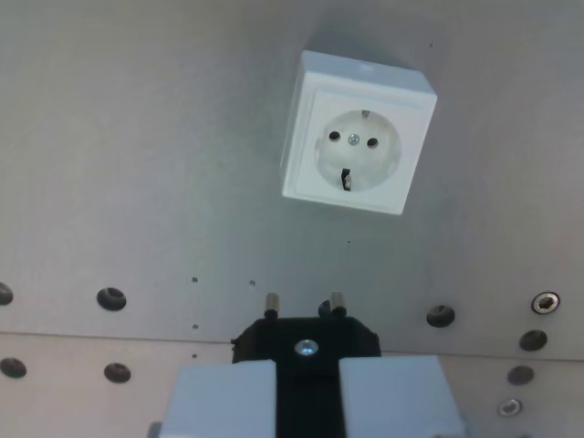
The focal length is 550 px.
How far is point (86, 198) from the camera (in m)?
0.321
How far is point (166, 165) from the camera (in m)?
0.311
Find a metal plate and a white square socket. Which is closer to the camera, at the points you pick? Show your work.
Metal plate: at (144, 109), depth ≈ 29.7 cm
White square socket: at (361, 114), depth ≈ 25.4 cm
Compare the depths: 25.4 < 29.7
Closer: white square socket
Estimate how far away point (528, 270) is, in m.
0.343
